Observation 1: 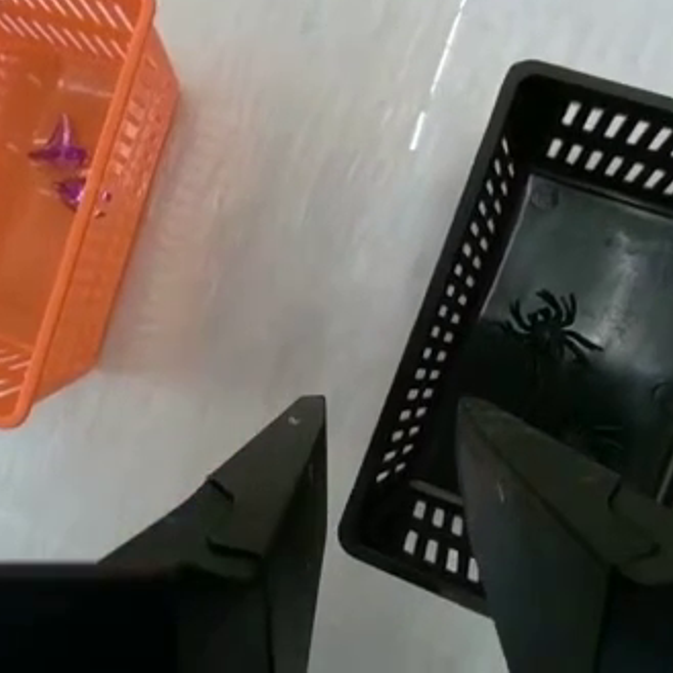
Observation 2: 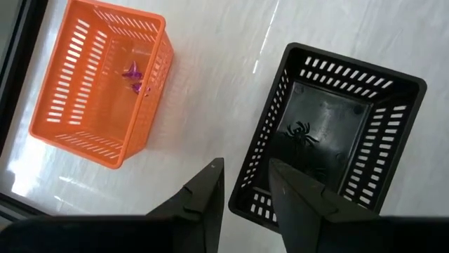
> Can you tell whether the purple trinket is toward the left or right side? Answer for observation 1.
left
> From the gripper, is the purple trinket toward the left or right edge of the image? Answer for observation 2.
left
